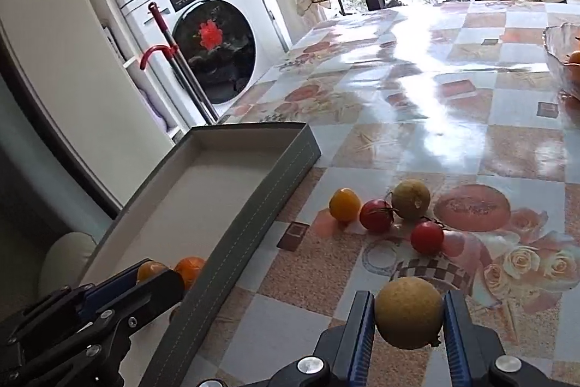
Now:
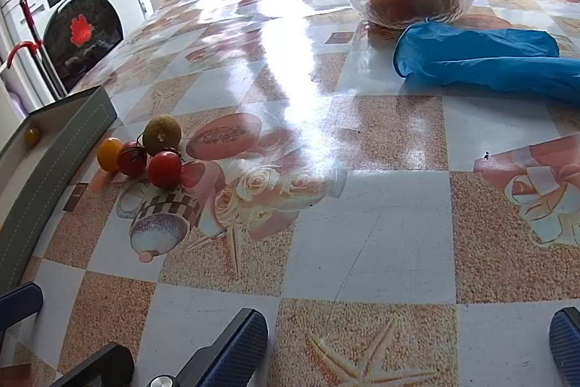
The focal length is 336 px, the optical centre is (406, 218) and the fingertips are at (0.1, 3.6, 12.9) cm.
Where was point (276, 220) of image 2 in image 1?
[544, 299]
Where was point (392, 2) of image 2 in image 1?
out of view
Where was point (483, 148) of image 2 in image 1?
out of view
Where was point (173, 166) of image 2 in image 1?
[438, 235]
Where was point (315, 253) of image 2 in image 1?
[576, 328]
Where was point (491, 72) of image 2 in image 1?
out of view
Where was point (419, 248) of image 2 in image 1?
out of view
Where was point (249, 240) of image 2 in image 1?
[524, 314]
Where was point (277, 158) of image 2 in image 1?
[533, 240]
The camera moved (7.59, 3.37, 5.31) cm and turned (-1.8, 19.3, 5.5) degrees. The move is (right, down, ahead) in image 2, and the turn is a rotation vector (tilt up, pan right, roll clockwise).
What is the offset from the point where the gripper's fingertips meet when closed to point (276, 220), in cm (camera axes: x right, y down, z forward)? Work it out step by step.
Same point in image 1: (544, 299)
Lens distortion: too large to triangulate
Estimated depth ~ 13.9 cm
Right of the camera ~ -5.7 cm
Down from the camera ~ 0.1 cm
Offset = (right, down, depth) - fingertips = (-5.7, 0.1, 13.9) - (0.1, 3.6, 12.9) = (-5.8, -3.5, 1.0) cm
Between the fingers? no
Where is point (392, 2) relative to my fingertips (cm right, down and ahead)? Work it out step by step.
Same point in image 1: out of view, so can't triangulate
Estimated depth ~ 22.0 cm
Right of the camera ~ -1.1 cm
Down from the camera ~ -16.6 cm
Offset = (right, down, depth) - fingertips = (-1.1, -16.6, 22.0) - (0.1, 3.6, 12.9) = (-1.2, -20.2, 9.1) cm
Between the fingers? no
